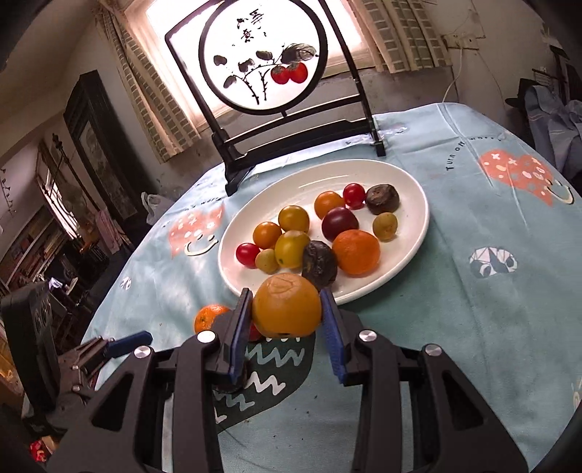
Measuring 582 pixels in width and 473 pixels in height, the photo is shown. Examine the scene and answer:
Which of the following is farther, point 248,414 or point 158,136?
point 158,136

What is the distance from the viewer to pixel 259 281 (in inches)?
9.59

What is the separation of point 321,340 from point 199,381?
136 millimetres

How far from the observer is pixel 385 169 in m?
0.276

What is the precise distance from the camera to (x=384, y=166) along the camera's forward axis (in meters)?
0.277

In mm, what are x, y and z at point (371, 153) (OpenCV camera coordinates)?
(159, -161, 389)

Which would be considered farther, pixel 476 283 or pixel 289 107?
pixel 289 107

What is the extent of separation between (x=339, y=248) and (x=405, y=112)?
1.714 feet

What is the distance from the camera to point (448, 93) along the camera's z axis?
0.656 meters

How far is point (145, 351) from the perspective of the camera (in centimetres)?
6.3

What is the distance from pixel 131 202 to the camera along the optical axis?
137.5 cm

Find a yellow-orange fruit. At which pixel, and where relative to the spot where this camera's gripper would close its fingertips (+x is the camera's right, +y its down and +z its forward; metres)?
[286, 306], offset (-0.002, -0.003, -0.024)

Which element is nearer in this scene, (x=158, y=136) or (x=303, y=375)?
(x=303, y=375)

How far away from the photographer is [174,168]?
1.363m

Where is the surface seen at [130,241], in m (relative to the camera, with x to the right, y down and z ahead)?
(-1.468, 0.035, 1.714)

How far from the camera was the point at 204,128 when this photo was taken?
1126mm

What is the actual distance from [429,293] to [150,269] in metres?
0.468

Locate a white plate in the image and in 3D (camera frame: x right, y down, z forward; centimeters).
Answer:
(407, 182), at (14.4, -6.6, 23.6)

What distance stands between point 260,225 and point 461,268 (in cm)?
22.2
